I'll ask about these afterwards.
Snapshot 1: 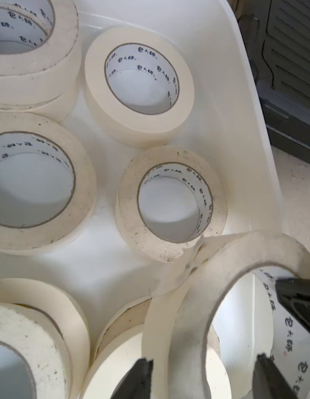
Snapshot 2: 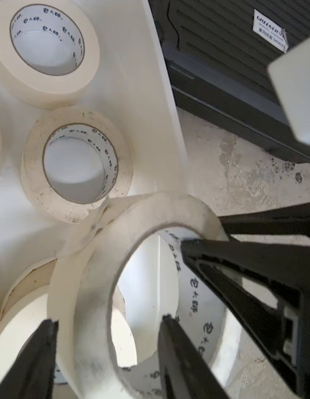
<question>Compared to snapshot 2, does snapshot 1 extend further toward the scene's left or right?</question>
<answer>left</answer>
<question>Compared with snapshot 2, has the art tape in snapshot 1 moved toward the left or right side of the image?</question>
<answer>right</answer>
